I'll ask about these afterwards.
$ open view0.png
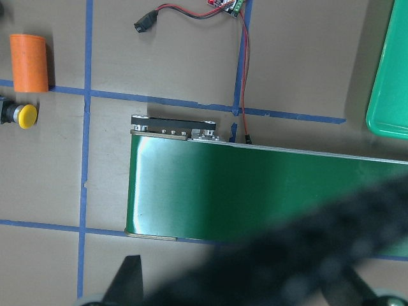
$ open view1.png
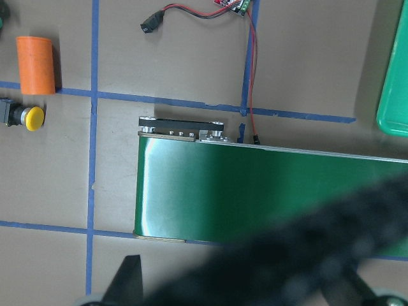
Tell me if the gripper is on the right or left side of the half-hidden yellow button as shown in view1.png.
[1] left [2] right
2
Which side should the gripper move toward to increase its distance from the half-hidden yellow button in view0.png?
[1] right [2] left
1
